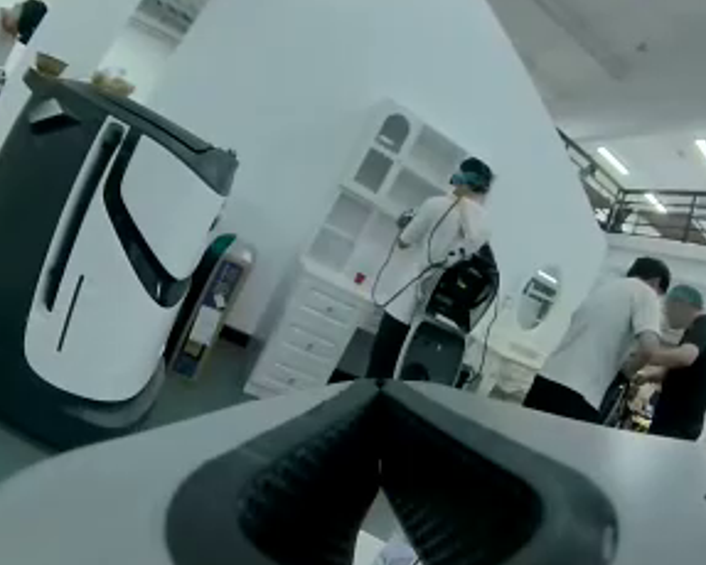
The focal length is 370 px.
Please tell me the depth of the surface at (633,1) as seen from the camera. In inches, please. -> 133.7 in
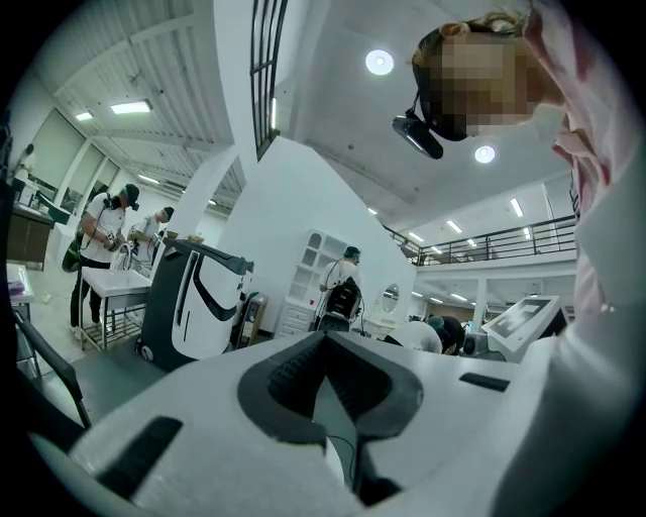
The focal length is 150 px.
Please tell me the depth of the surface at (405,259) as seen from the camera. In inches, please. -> 126.4 in
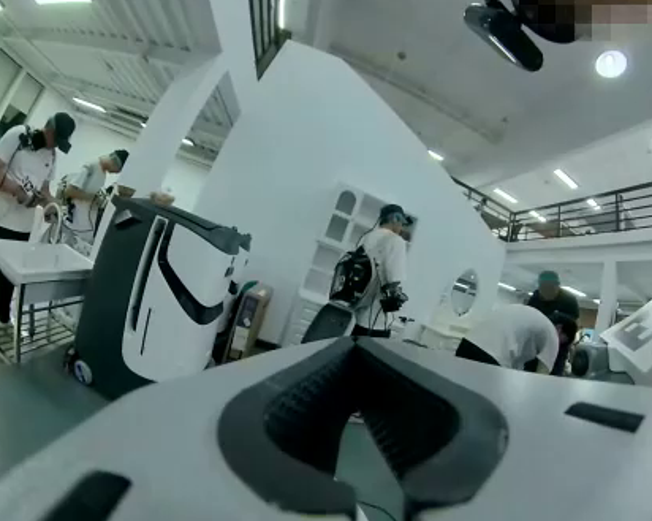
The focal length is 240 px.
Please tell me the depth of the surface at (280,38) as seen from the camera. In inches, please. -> 96.6 in
